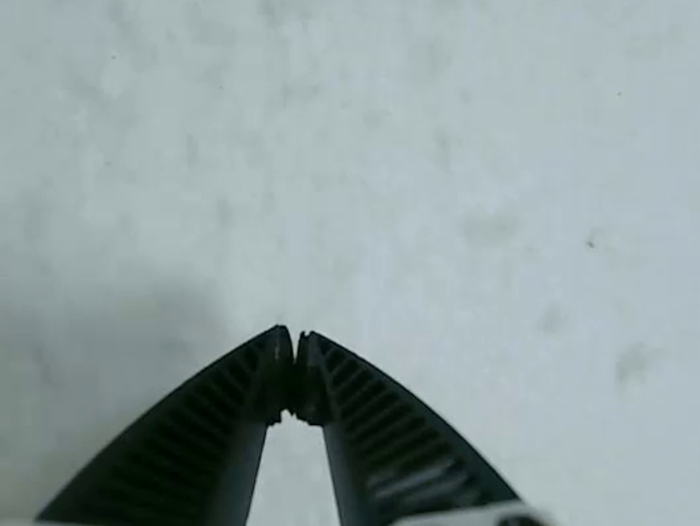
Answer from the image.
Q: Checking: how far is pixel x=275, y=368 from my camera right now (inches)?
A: The distance between the lens and pixel x=275, y=368 is 4.7 inches.
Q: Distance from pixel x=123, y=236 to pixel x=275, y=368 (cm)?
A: From pixel x=275, y=368 to pixel x=123, y=236 it is 7.2 centimetres.
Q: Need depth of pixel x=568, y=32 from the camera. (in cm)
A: Pixel x=568, y=32 is at a depth of 22.9 centimetres.
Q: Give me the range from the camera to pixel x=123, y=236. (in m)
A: Along the camera's viewing axis, pixel x=123, y=236 is 0.165 metres out.
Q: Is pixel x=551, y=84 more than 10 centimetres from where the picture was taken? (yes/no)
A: yes
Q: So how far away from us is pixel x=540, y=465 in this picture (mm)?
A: In camera coordinates, pixel x=540, y=465 has a depth of 202 millimetres.
